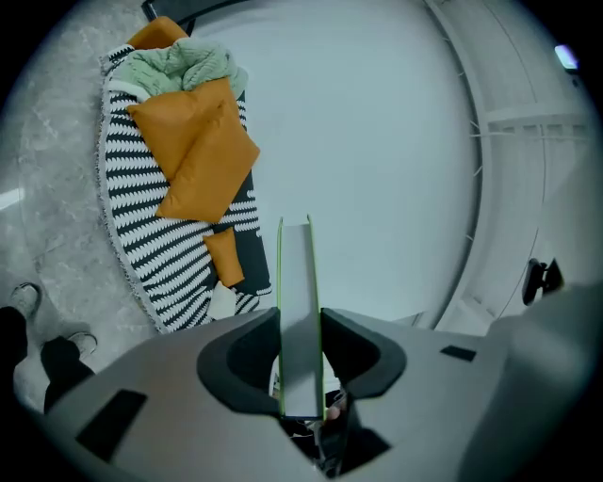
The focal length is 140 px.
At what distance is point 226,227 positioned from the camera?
80.5 centimetres

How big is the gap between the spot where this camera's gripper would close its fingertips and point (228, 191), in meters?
0.761

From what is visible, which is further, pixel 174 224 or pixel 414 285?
pixel 414 285

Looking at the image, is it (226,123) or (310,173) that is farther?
(310,173)

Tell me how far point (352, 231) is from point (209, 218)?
0.885m

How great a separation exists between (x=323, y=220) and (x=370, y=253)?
448mm

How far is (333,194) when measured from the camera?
856 millimetres

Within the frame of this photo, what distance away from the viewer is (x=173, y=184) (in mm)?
402

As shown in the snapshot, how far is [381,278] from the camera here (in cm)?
108.1

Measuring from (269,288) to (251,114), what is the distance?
3.934 feet

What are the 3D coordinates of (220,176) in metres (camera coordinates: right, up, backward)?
(-0.374, 0.309, -0.574)

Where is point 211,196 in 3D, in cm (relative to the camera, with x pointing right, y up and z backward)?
(-42.7, 22.2, -59.2)

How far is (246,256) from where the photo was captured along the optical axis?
0.894 meters

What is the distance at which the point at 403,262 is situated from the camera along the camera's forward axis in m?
1.039

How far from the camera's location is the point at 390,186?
2.757 ft

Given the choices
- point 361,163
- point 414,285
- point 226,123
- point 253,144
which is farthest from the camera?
point 414,285

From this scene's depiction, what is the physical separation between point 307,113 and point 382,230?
0.919m

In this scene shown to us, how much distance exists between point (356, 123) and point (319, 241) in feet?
2.668

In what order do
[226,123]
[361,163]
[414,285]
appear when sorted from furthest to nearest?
[414,285] → [361,163] → [226,123]

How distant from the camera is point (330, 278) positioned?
1.060 meters

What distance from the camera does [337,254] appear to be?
996mm

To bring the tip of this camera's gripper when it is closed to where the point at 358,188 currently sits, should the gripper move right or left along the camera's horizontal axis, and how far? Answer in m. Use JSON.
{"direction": "right", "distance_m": 0.360}

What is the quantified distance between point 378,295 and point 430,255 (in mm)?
608

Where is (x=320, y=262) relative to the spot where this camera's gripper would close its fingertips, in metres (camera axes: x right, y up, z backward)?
(0.132, -0.087, -0.901)

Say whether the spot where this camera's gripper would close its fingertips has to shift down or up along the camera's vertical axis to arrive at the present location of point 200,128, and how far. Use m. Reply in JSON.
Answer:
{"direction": "up", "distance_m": 0.475}

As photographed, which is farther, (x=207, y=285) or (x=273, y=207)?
(x=273, y=207)

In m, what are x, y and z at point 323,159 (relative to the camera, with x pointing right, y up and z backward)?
(0.135, 0.507, -0.784)
